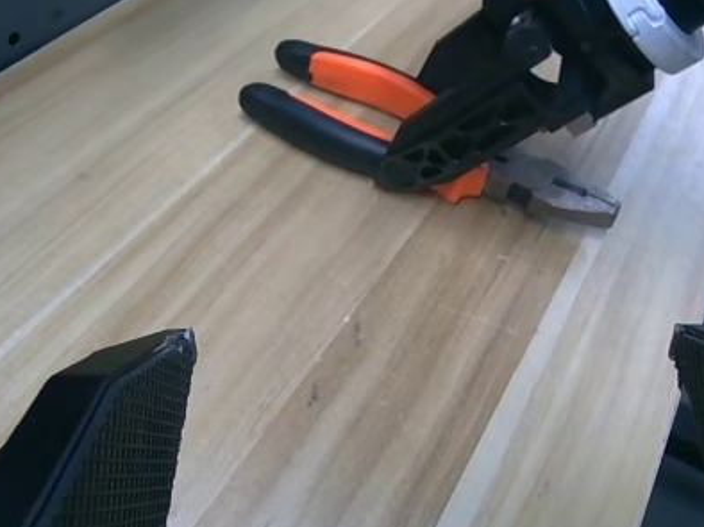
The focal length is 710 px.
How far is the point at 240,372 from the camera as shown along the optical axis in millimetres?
216

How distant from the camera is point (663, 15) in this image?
192 mm

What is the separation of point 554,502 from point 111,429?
0.163 metres

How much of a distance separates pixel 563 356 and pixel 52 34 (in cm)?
25.1

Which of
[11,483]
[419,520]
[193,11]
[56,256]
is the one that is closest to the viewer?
[11,483]

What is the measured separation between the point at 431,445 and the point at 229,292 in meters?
0.083

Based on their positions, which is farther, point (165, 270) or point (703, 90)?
point (703, 90)

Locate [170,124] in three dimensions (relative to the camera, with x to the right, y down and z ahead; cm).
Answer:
(-7.2, -5.5, 28.3)

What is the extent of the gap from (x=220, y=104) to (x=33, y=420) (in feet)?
0.776

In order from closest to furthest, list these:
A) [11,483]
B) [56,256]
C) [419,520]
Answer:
[11,483]
[419,520]
[56,256]

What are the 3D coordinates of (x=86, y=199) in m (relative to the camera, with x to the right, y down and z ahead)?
(-0.094, -0.023, 0.253)

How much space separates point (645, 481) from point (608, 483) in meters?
0.014

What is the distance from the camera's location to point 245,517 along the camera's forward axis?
18.8cm

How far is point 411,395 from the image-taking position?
0.713 feet

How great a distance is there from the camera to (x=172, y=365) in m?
0.093

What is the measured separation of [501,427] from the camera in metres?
0.214

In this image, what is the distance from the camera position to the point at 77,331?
0.220 m

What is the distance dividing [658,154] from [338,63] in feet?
0.495

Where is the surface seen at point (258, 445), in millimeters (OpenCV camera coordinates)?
(-27, 53, 202)

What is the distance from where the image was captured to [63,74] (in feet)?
0.968

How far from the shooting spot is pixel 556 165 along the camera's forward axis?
275mm

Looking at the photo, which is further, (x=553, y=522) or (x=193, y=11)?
(x=193, y=11)
